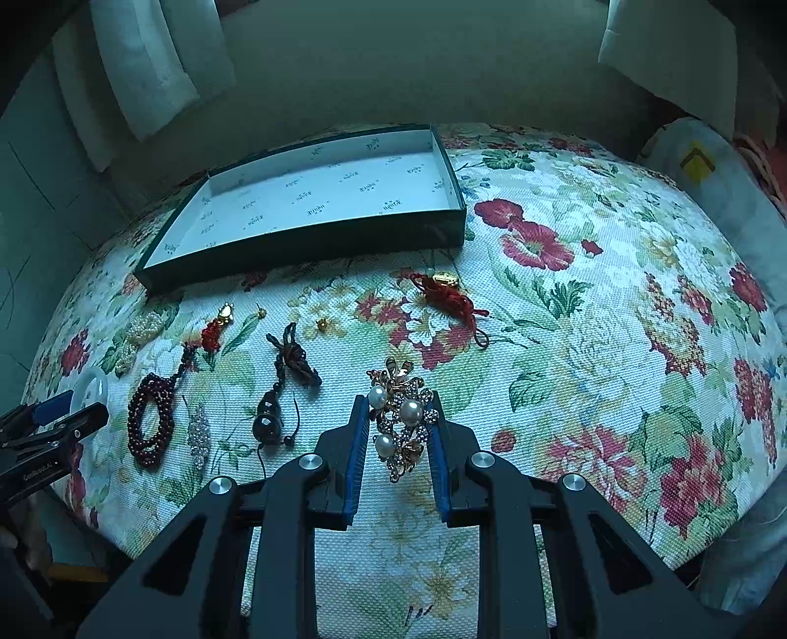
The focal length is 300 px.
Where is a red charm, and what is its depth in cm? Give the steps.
Position in the image: (441, 291)
Edges: (425, 274), (488, 337)
Size in pixels = sqrt((488 - 425)^2 + (337 - 274)^2) = 89 px
Physical size ≈ 5.6 cm
Depth = focal length * physical size / size in pixels = 300 * 5.6 / 89 = 18.9 cm
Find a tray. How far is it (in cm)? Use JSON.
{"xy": [378, 189], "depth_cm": 28.7}
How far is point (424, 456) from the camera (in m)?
0.141
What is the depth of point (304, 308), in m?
0.208
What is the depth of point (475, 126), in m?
0.439
